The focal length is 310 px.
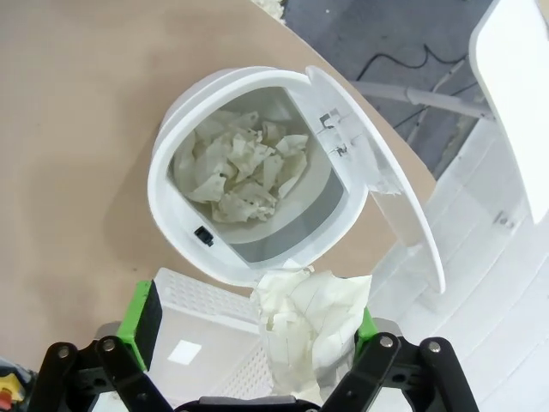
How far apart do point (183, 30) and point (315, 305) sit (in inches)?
10.04

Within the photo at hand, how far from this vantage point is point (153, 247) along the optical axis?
0.325m

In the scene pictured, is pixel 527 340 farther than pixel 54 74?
Yes

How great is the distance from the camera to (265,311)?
0.114 m

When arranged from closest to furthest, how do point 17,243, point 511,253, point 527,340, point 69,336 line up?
point 17,243 < point 69,336 < point 527,340 < point 511,253

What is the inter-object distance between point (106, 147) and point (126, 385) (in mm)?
250

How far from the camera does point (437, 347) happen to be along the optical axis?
0.288 feet

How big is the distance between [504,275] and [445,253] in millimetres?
329

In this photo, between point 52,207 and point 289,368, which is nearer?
point 289,368

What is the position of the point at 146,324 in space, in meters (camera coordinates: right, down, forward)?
(-0.050, 0.044, 0.110)

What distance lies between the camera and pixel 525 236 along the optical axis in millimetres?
1032

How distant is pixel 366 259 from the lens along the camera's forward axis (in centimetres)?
43.2

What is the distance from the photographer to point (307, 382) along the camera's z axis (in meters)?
0.109

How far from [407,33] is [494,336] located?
4.507 feet

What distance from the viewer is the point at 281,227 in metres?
0.262

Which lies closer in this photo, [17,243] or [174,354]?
[17,243]

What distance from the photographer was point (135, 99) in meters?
0.254

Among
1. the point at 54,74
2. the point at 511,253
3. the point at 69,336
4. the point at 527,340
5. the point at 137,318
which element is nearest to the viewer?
the point at 137,318

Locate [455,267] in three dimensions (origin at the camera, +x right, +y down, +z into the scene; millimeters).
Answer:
(827, 246, 1255)

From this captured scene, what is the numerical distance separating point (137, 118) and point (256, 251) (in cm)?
16.5

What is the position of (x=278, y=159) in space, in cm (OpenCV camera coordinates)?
(0.3, -4.8, 27.4)

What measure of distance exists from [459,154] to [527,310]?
3.002ft

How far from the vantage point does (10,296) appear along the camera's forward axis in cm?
28.9
